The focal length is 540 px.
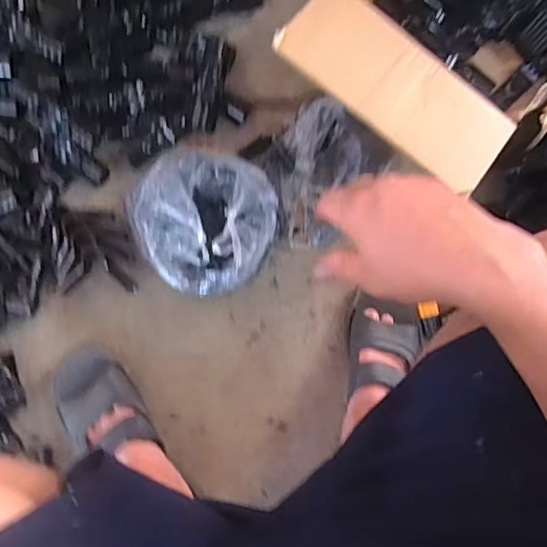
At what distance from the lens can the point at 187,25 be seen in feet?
2.708

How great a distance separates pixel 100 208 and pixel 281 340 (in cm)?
31.6

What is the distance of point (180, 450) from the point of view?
75.9cm

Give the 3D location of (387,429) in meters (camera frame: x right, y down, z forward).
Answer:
(0.101, 0.137, 0.453)

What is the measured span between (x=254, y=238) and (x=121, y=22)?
356 millimetres

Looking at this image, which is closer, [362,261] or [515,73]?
[362,261]

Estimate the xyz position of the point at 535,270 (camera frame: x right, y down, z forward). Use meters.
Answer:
(0.156, -0.001, 0.309)

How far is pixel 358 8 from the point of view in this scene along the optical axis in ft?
2.365

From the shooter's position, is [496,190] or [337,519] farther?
[496,190]

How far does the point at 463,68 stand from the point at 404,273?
22.45 inches

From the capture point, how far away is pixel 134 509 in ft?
1.517

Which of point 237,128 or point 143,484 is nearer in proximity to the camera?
point 143,484

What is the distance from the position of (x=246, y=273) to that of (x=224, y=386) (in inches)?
6.51

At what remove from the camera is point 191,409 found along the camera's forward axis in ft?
2.515

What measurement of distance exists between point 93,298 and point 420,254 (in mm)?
567

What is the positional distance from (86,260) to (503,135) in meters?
0.580

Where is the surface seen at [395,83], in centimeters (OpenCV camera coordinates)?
(15.7, -23.7, 69.9)

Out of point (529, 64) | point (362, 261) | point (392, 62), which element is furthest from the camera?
point (529, 64)

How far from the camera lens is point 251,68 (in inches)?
33.20

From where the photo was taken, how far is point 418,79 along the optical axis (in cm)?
70.5

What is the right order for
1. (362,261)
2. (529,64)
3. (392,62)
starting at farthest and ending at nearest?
(529,64) > (392,62) > (362,261)

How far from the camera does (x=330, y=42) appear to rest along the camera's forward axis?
703 mm

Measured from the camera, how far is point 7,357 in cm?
75.5
